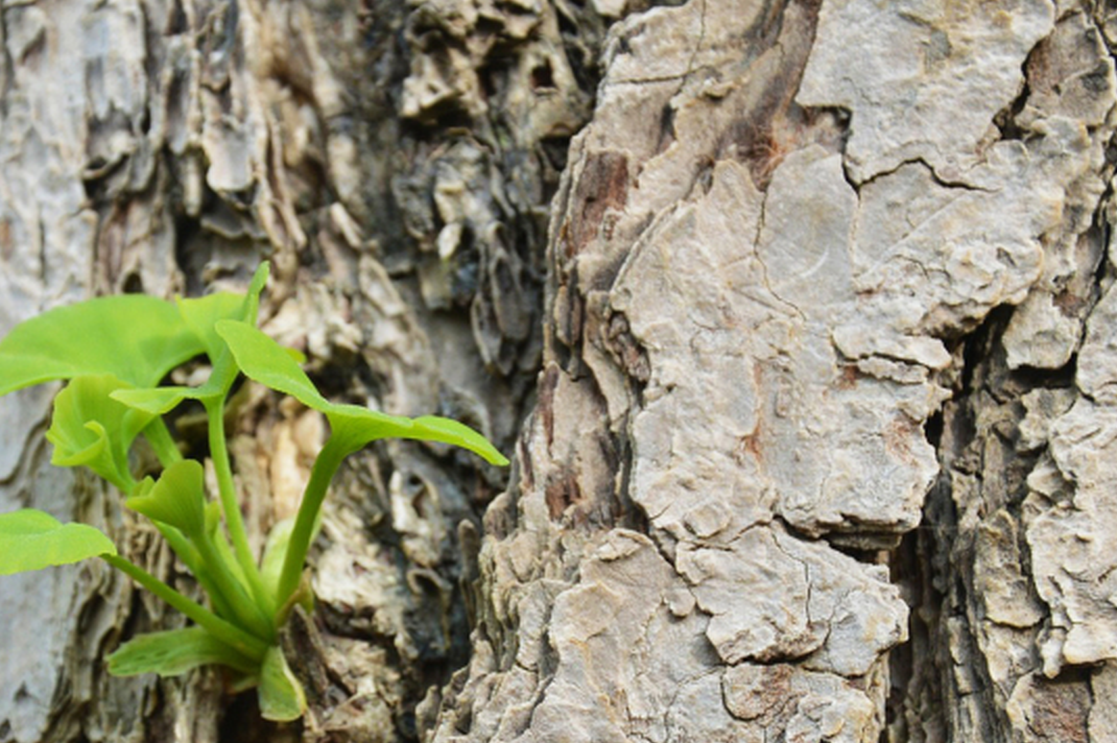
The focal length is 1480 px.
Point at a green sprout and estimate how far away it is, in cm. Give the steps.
Location: (176, 487)
Opposite edges: (28, 324), (301, 714)
Apparent size = √((301 − 28)² + (714 − 324)²) = 476 px
True size ≈ 7.1 cm
Distance from the camera = focal length × true size / apparent size = 1480 × 7.1 / 476 = 22.1 cm
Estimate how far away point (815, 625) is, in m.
0.204
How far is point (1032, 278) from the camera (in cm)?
21.4
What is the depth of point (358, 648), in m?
0.237
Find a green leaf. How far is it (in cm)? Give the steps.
Location: (341, 412)
Opposite edges: (216, 328), (500, 466)
Apparent size = √((500 − 216)² + (466 − 328)²) = 316 px
True size ≈ 4.3 cm
Distance from the camera = focal length × true size / apparent size = 1480 × 4.3 / 316 = 20.1 cm
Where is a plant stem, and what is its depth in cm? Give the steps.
Location: (228, 485)
Opposite edges: (211, 401), (249, 574)
Apparent size = √((249 − 211)² + (574 − 401)²) = 177 px
True size ≈ 2.7 cm
Distance from the camera = focal length × true size / apparent size = 1480 × 2.7 / 177 = 22.6 cm
